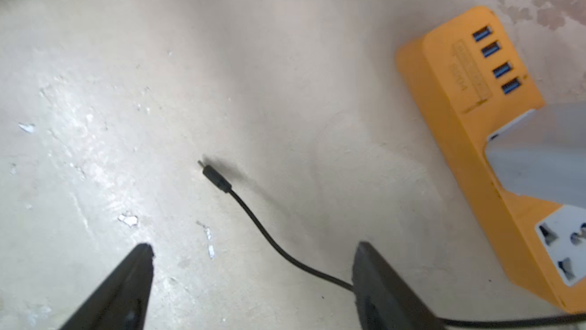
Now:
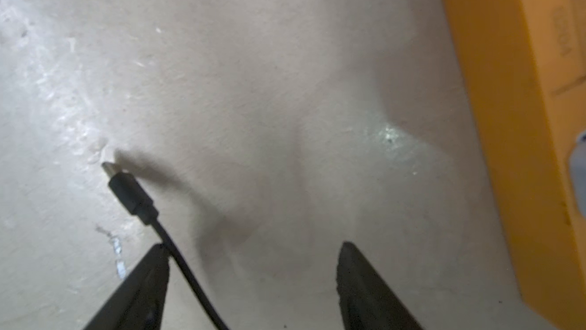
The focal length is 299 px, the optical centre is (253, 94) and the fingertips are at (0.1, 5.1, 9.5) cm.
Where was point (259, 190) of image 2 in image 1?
[296, 193]
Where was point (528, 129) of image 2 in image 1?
[458, 137]
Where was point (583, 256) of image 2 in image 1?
[516, 219]
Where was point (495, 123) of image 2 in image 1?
[443, 138]
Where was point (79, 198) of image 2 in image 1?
[186, 202]
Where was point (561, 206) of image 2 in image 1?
[491, 185]
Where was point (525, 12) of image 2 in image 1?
[432, 69]
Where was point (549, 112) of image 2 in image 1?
[463, 124]
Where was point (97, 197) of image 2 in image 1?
[197, 201]
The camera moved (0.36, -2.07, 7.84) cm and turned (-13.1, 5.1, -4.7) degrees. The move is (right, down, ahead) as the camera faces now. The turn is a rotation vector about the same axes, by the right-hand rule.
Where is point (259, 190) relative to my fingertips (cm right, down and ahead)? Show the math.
Match in image 1: (296, 193)
Lens distortion: small
Corrected for the turn = (296, 193) rotated by (13.1, -5.1, 4.7) degrees = (263, 123)
Shift in y = 123 − 190 = -67 px
Pixels from centre = 123 − 94 = 29 px
Depth = (focal length × move down − pixels from centre × move ahead) ÷ shift = (299 × (-2.07) − 29 × 7.84) ÷ (-67) = (-618.93 − 227.36) ÷ (-67) = -846.29 ÷ (-67) = 12.6 cm
Right of the camera ≈ 0.3 cm
Down from the camera ≈ 3.8 cm
From the fingertips = (right, down, depth) − fingertips = (0.3, 3.8, 12.6) − (0.1, 5.1, 9.5) = (0.2, -1.3, 3.1) cm
Between the fingers? no
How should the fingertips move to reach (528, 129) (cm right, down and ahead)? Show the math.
Match in image 1: (458, 137)
Lens distortion: small
Corrected for the turn = (458, 137) rotated by (13.1, -5.1, 4.7) degrees = (418, 82)
Shift in x = 418 − 528 = -110 px
Pixels from centre = 418 − 253 = 165 px
Depth = (focal length × move right − pixels from centre × move ahead) ÷ shift = (299 × 0.36 − 165 × 7.84) ÷ (-110) = (107.64 − 1293.6) ÷ (-110) = -1185.96 ÷ (-110) = 10.8 cm
Right of the camera = (x − centre x) × depth ÷ focal length = (528 − 253) × 10.8 ÷ 299 = 9.9 cm
Down from the camera = (y − centre y) × depth ÷ focal length = (129 − 94) × 10.8 ÷ 299 = 1.3 cm
From the fingertips = (right, down, depth) − fingertips = (9.9, 1.3, 10.8) − (0.1, 5.1, 9.5) = (9.8, -3.8, 1.3) cm
Between the fingers? no
